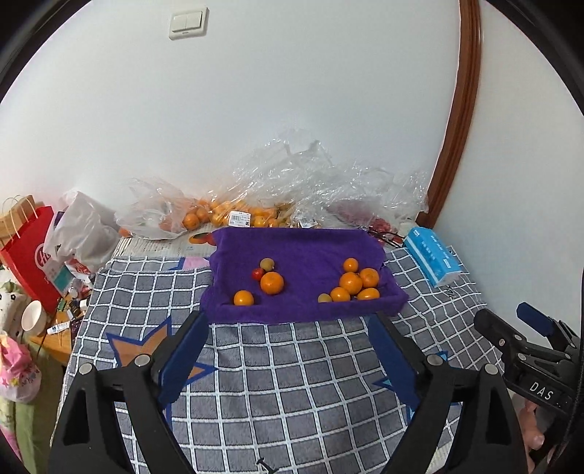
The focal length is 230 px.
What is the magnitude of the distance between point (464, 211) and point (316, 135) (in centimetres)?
53.1

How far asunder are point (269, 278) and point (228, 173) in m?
0.28

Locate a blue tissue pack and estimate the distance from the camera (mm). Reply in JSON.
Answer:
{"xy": [434, 255], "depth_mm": 444}

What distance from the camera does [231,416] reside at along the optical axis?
0.23m

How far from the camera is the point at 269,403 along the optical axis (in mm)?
249

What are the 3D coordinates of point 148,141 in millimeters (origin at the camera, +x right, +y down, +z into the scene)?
(-353, -284, 434)

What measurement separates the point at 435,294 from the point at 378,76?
567 mm

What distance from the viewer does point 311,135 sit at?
1.681 ft

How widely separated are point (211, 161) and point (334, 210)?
1.087 ft

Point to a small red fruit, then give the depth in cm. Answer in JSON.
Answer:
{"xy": [258, 272], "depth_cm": 40.5}

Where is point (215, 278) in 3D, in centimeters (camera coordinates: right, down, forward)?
(-12.4, 4.2, 36.9)

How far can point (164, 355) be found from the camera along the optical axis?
7.2 cm

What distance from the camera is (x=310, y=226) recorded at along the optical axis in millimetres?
530

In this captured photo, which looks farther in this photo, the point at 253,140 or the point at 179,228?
the point at 253,140

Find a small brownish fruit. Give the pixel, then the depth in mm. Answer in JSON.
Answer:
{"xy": [324, 298], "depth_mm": 379}

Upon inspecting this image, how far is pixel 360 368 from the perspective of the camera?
0.30m

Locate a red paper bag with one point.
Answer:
(29, 251)

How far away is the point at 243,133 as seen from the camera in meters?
0.48

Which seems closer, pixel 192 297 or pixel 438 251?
pixel 192 297

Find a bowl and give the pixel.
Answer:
[33,317]

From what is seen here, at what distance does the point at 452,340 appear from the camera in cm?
33.5

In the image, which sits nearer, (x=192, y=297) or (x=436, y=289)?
(x=192, y=297)

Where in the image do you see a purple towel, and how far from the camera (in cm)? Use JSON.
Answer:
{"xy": [302, 251], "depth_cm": 49.4}
